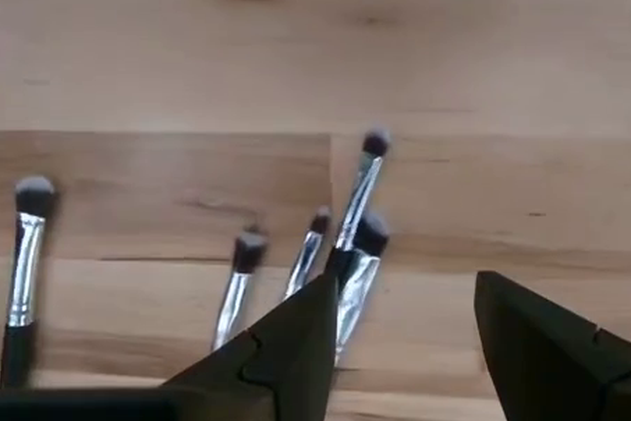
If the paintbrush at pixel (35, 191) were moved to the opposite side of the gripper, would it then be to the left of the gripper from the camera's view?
no
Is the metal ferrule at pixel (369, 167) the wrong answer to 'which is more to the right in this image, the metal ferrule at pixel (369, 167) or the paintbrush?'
no
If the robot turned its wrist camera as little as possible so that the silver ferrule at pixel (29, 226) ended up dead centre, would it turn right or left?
left
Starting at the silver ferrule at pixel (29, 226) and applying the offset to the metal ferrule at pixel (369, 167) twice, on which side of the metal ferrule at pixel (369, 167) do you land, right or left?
right
